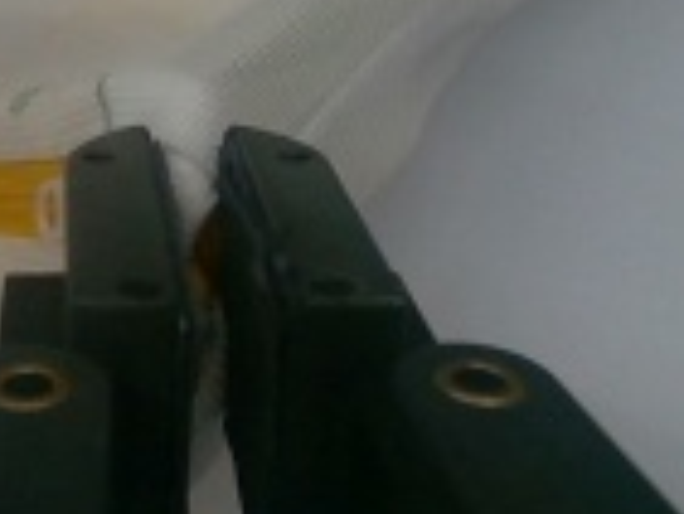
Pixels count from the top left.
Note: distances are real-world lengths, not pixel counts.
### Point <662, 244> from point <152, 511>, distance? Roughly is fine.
Looks like 13 cm.

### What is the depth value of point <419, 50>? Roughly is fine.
The depth is 18 cm.

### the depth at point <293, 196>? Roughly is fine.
Point <293, 196> sits about 9 cm away.

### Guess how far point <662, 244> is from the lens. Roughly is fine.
Approximately 19 cm.

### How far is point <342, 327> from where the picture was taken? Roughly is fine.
Around 8 cm.

